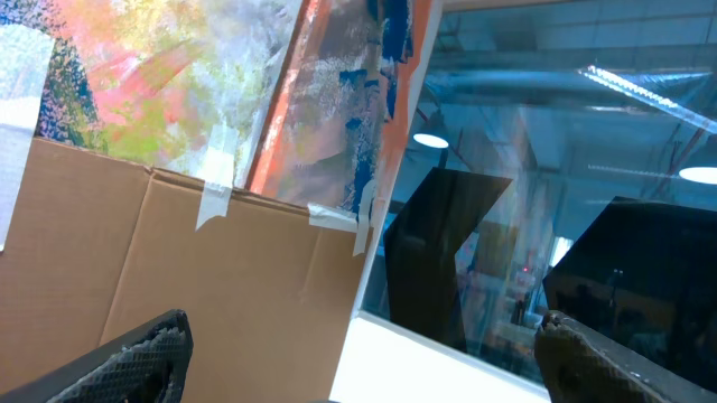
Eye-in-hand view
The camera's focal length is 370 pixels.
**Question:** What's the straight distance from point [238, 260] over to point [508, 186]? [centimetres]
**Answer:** Roughly 60.9 centimetres

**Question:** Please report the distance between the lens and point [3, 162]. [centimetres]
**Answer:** Roughly 36.2 centimetres

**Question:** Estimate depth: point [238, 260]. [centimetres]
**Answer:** Roughly 61.7 centimetres

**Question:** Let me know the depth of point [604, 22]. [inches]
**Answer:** Roughly 31.0 inches

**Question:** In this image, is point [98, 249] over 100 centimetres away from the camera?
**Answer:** No

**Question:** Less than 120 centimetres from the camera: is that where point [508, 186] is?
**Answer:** Yes

